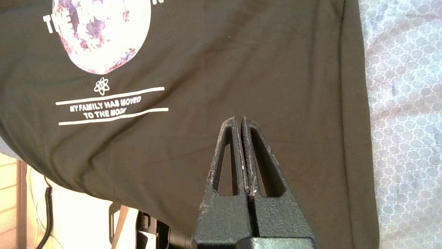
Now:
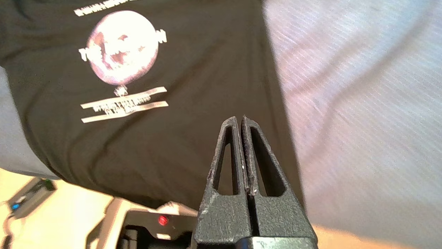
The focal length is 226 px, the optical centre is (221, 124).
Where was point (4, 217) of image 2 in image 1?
hidden
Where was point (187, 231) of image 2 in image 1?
hidden
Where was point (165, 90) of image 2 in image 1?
[163, 88]
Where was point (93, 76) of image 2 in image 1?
[65, 58]
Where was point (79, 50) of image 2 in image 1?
[44, 15]
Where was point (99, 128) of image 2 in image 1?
[80, 134]
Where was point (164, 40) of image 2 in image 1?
[160, 0]
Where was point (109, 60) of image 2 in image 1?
[82, 33]
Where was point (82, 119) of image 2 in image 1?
[58, 121]
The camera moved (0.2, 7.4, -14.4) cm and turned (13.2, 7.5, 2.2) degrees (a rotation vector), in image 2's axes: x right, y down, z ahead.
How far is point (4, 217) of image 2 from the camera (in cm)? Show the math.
Same point in image 1: hidden, so can't triangulate
Estimated depth ≈ 108.7 cm
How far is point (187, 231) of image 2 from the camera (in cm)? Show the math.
Same point in image 1: hidden, so can't triangulate
Estimated depth ≈ 68.4 cm
